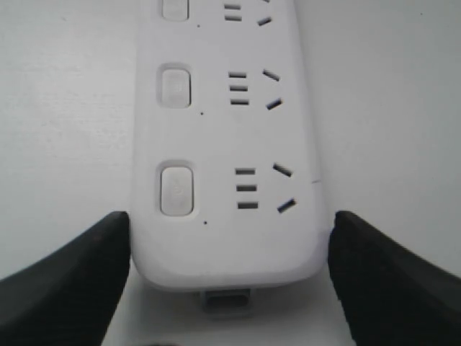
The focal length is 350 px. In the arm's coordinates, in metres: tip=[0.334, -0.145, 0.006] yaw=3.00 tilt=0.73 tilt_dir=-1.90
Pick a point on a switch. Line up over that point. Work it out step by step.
Switch: pixel (176, 200)
Where the gripper would land: (234, 251)
Gap right in the picture: about -0.021 m
Gap up in the picture: about 0.016 m
Picture right, in the arm's axes = (cos(yaw), sin(yaw)) = (cos(3.00), sin(3.00)) = (-0.990, 0.141)
Picture up, in the arm's axes = (-sin(yaw), cos(yaw)) = (-0.141, -0.990)
Move = gap right * picture right + gap up * picture up = -0.021 * (-0.990, 0.141) + 0.016 * (-0.141, -0.990) = (0.019, -0.019) m
Goal = tip + move = (0.334, -0.145) + (0.019, -0.019) = (0.353, -0.164) m
Distance to move = sqrt(0.019^2 + (-0.019)^2) = 0.027 m
Lined up to begin with (within 0.02 m)? 0.027 >= 0.02, so no
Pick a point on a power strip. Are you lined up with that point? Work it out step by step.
Power strip: pixel (227, 210)
Where the gripper would land: (234, 251)
Gap right in the picture: about -0.003 m
Gap up in the picture: about 0.013 m
Picture right, in the arm's axes = (cos(yaw), sin(yaw)) = (cos(3.00), sin(3.00)) = (-0.990, 0.141)
Picture up, in the arm's axes = (-sin(yaw), cos(yaw)) = (-0.141, -0.990)
Move = gap right * picture right + gap up * picture up = -0.003 * (-0.990, 0.141) + 0.013 * (-0.141, -0.990) = (0.001, -0.013) m
Goal = tip + move = (0.334, -0.145) + (0.001, -0.013) = (0.335, -0.158) m
Distance to move = sqrt(0.001^2 + (-0.013)^2) = 0.013 m
Lined up (within 0.02 m)? 0.013 < 0.02, so yes
